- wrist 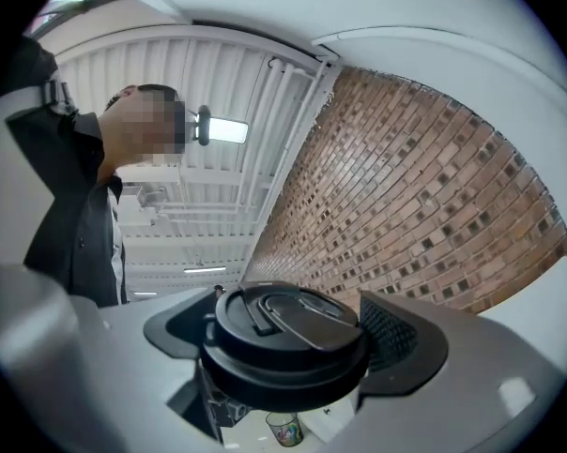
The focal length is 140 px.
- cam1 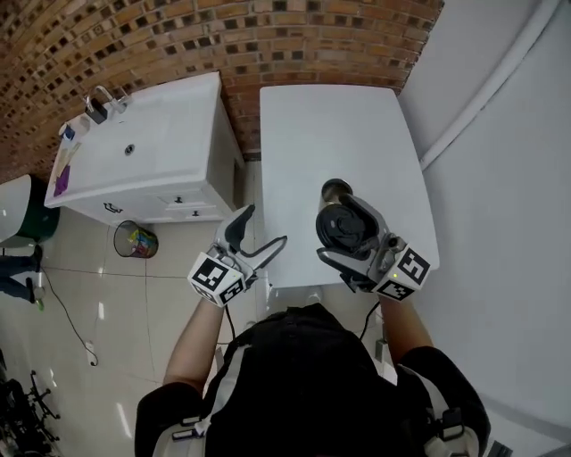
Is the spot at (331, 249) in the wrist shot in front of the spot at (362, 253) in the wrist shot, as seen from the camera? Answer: no
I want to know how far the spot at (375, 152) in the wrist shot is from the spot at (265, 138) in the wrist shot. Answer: 113.7 cm
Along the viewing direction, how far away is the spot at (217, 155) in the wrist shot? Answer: 161.6 cm
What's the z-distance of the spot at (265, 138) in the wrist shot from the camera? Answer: 137.9 cm
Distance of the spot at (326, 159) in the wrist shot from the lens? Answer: 106.1 cm
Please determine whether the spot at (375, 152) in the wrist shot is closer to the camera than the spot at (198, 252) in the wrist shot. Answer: yes
